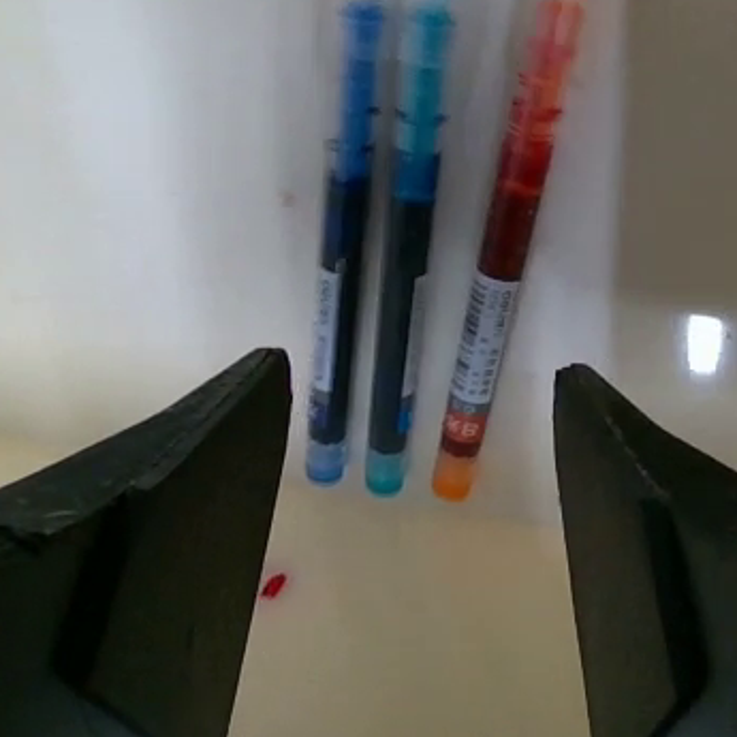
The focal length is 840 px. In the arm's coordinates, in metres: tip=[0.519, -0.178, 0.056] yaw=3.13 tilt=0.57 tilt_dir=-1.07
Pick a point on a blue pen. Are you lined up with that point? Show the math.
Blue pen: pixel (362, 18)
Where the gripper would land: (467, 309)
Error right in the image ~ -0.021 m
Error up in the image ~ 0.059 m
Image right, in the arm's axes = (cos(yaw), sin(yaw)) = (cos(3.13), sin(3.13)) = (-1.000, 0.012)
Image up, in the arm's axes = (-sin(yaw), cos(yaw)) = (-0.012, -1.000)
Move = error right * image right + error up * image up = -0.021 * (-1.000, 0.012) + 0.059 * (-0.012, -1.000) = (0.020, -0.059) m
New position = tip + move = (0.519, -0.178) + (0.020, -0.059) = (0.539, -0.237) m
Distance to move = sqrt(0.020**2 + (-0.059)**2) = 0.062 m
Lined up (within 0.02 m)? 0.062 >= 0.02, so no
